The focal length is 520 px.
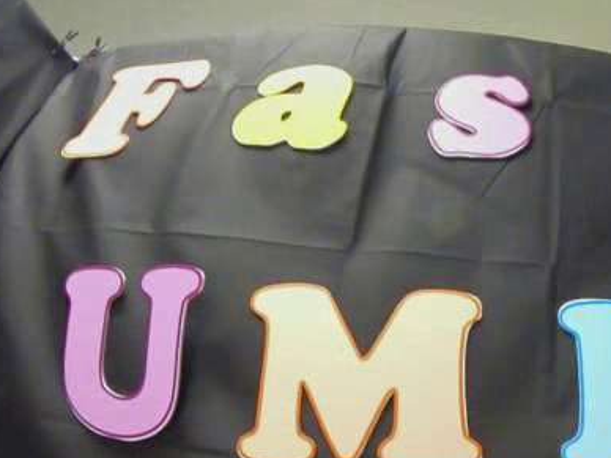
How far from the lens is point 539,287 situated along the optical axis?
731 mm

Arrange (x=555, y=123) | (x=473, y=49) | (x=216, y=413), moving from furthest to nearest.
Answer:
1. (x=473, y=49)
2. (x=555, y=123)
3. (x=216, y=413)

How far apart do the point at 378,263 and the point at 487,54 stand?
2.076 feet

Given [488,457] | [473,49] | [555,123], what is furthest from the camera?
[473,49]

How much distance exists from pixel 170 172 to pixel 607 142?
84.7cm

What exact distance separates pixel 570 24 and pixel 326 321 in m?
2.574

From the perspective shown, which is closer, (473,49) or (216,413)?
(216,413)

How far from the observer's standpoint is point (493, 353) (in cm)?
68.7

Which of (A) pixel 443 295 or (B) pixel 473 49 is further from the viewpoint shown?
(B) pixel 473 49

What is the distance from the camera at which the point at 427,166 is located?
0.895 m

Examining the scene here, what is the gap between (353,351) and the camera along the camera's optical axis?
72.1 centimetres

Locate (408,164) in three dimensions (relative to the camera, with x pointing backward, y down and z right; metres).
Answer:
(-0.904, -0.135, 0.180)

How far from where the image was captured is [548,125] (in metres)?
0.905

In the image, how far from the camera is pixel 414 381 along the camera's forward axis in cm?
68.0

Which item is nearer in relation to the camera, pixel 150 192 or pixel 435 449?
pixel 435 449

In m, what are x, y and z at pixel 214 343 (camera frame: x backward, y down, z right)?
(-0.767, 0.190, -0.148)

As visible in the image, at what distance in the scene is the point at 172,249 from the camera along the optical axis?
0.866 metres

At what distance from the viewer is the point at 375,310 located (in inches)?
29.65

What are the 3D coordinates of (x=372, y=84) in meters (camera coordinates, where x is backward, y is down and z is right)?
(-1.015, -0.343, 0.113)

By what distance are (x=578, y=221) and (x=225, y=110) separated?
73.4 cm

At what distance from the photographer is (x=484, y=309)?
2.383 ft

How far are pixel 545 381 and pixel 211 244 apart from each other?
604mm

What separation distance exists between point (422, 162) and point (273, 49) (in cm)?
50.9
